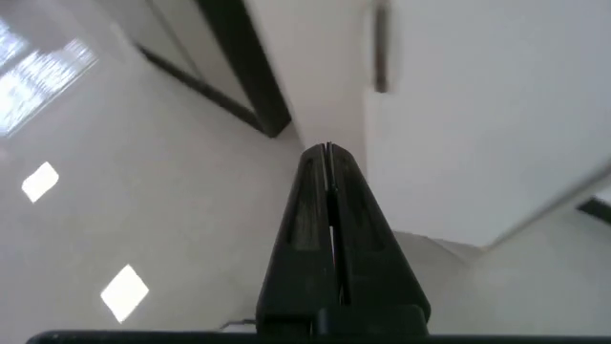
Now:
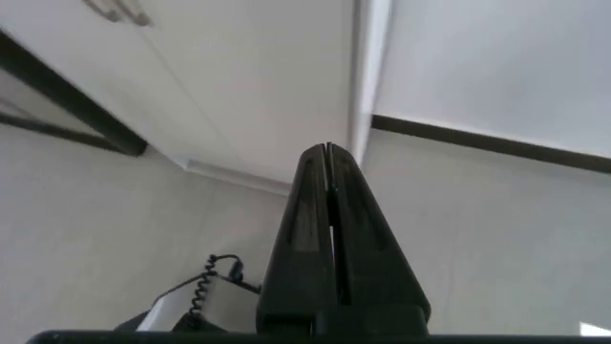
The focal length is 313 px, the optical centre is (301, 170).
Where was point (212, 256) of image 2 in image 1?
hidden
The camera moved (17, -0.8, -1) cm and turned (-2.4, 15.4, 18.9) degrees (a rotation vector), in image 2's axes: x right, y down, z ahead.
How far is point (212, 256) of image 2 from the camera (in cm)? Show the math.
Same point in image 1: hidden, so can't triangulate
Estimated depth ≈ 92.3 cm
